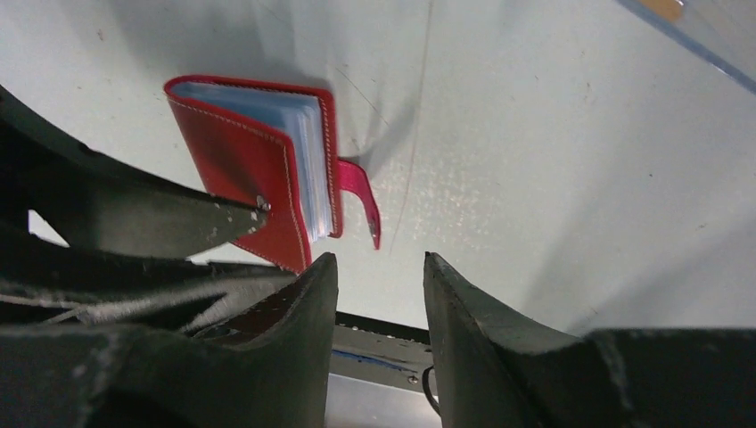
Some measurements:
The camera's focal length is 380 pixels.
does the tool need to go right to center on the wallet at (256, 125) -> No
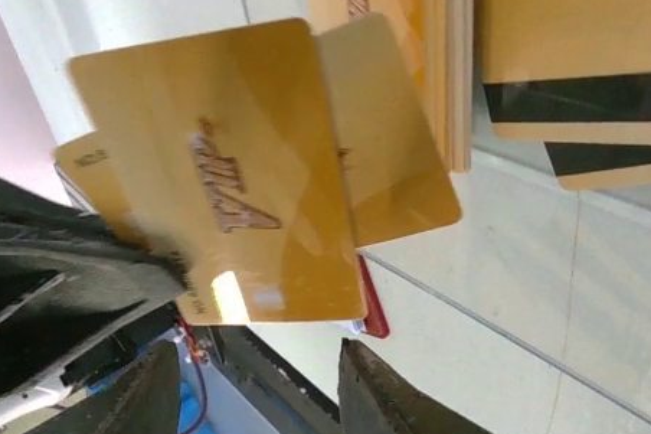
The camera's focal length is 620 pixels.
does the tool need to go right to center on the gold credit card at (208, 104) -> No
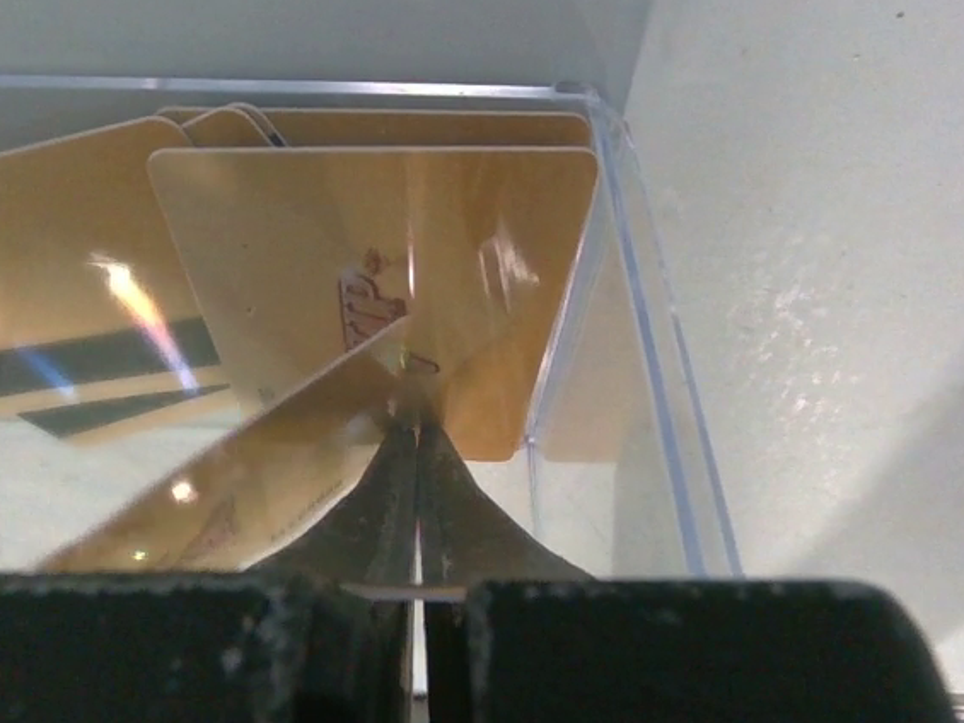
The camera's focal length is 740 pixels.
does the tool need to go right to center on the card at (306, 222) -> No
